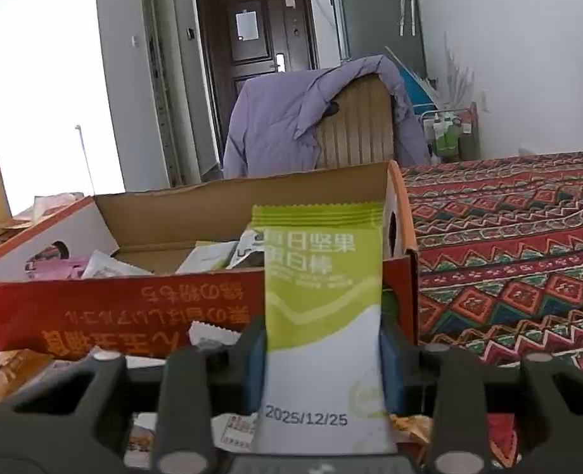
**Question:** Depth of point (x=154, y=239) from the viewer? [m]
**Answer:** It's roughly 0.497 meters from the lens.

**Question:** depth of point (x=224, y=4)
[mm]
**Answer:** Roughly 4429 millimeters from the viewpoint.

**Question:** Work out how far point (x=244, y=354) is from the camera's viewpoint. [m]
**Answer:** The camera is 0.105 meters from point (x=244, y=354).

